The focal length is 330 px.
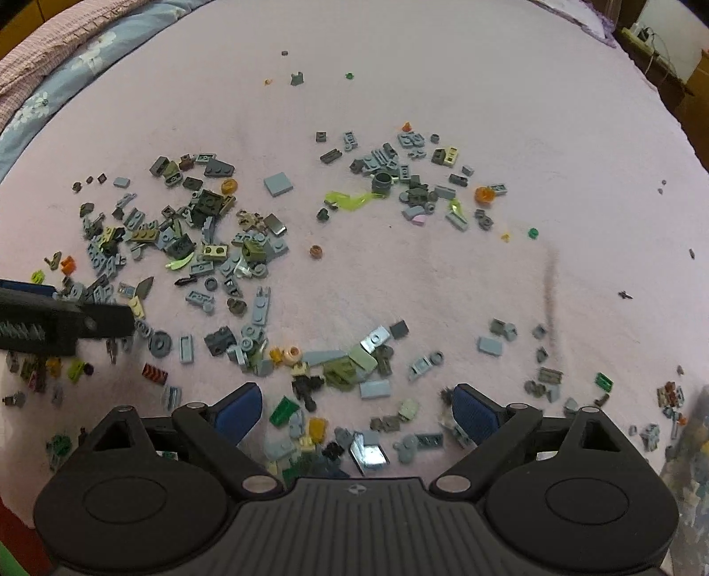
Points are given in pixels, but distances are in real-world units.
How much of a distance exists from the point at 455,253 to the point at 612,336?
0.452ft

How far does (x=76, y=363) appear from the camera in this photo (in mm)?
155

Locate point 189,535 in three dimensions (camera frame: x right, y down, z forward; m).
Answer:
(-0.027, 0.036, 0.038)

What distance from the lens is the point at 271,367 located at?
16.8 centimetres

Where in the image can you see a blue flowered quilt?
(66, 66)

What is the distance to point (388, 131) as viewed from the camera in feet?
0.795

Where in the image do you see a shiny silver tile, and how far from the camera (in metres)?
(370, 454), 0.155 metres

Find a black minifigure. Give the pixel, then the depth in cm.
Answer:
[306, 385], 16.6 cm

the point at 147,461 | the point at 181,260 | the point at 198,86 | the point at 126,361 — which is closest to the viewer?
the point at 147,461

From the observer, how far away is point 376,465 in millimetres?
153

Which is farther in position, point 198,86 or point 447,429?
point 198,86

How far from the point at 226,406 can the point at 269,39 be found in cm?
46.0

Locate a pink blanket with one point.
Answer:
(58, 35)

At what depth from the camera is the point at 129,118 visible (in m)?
0.252

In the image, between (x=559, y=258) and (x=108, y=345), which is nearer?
(x=108, y=345)

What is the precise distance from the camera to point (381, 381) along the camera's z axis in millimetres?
168

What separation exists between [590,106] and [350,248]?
456 millimetres

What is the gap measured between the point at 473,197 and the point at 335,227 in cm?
10.4

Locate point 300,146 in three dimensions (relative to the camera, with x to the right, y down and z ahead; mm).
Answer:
(-45, -125, 230)

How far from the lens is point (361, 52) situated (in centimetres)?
30.3

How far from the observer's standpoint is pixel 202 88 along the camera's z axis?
267 mm

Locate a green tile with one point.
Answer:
[283, 412]
